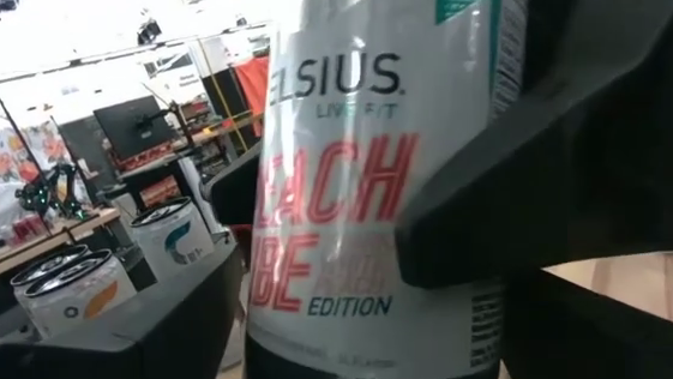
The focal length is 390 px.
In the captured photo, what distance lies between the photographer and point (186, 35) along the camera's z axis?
4584 mm

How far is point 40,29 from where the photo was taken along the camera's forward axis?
358.6 centimetres

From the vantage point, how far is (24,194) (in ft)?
8.360

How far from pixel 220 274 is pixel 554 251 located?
68 millimetres

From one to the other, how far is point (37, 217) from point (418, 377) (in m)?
2.904

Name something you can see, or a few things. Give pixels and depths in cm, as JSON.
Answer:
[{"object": "can", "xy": [367, 215], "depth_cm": 6.8}]

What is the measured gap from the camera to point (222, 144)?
4.263 meters

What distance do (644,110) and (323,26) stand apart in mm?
61

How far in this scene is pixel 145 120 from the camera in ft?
9.926

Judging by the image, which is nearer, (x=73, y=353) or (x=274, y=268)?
(x=73, y=353)

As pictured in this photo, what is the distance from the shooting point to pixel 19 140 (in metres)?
2.914

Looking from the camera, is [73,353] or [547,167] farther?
[547,167]

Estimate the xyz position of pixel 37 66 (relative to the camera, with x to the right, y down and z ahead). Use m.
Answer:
(-2.866, -1.180, 3.591)

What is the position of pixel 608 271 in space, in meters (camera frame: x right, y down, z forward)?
(0.366, 0.111, 0.531)

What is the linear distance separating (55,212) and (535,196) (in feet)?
10.706

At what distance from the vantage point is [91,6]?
3902 millimetres

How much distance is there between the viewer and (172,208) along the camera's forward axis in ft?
1.091

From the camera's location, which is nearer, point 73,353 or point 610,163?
point 73,353
